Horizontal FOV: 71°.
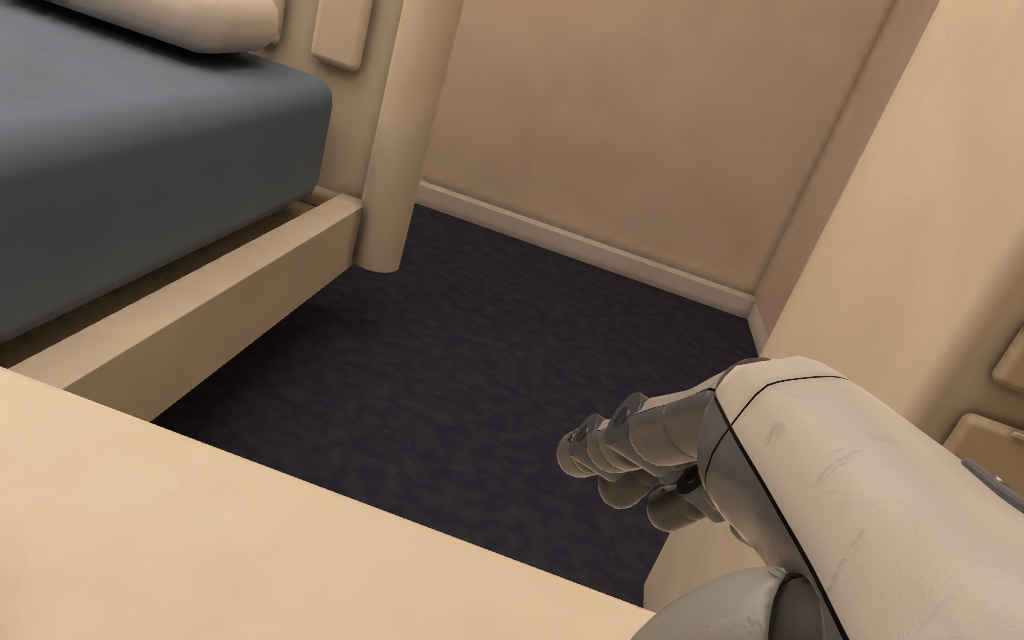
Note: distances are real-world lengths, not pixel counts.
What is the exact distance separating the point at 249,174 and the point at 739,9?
2119 millimetres

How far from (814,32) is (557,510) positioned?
2186 millimetres

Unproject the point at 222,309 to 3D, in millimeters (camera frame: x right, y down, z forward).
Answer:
(-532, -19, 1315)

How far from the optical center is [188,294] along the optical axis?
1.248 meters

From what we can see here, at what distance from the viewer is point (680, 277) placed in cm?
312.8

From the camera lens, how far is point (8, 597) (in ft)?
0.834

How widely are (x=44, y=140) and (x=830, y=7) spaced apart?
8.876 feet

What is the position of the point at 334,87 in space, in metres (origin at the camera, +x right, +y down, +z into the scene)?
(-0.459, -0.601, 1.849)

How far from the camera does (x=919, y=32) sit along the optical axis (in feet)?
7.583

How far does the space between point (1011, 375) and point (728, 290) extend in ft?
8.372

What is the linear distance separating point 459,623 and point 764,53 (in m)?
2.942

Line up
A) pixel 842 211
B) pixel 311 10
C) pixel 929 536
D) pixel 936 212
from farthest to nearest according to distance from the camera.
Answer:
pixel 311 10 > pixel 842 211 > pixel 936 212 > pixel 929 536

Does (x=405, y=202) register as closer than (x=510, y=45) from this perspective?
Yes

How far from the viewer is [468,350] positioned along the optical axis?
2139mm

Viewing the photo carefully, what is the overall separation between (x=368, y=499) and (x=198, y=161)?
0.722 m

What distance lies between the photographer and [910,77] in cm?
98.9

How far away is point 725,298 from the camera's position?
10.255 feet

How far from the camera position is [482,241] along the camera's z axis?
9.958 feet

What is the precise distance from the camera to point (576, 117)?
9.926ft

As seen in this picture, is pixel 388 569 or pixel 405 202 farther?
pixel 405 202

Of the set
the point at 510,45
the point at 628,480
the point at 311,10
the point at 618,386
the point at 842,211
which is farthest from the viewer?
the point at 510,45

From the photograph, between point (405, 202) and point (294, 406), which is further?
point (405, 202)

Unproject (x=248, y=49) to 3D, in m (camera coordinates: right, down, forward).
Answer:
(-0.583, -0.599, 1.583)
